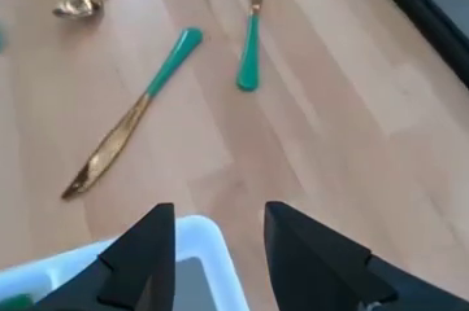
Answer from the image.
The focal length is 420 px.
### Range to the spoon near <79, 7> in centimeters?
~48.1 cm

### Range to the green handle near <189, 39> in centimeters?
~45.6 cm

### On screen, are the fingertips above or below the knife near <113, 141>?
below

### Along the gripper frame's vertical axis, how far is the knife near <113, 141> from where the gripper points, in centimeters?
down 7.5 cm

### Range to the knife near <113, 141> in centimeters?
~40.4 cm

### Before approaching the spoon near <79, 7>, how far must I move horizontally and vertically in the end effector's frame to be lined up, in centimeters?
left 12.5 cm / up 4.4 cm

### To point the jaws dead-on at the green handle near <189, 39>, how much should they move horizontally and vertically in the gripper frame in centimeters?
left 0.2 cm / up 1.2 cm

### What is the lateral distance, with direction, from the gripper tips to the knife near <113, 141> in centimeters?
left 7.4 cm

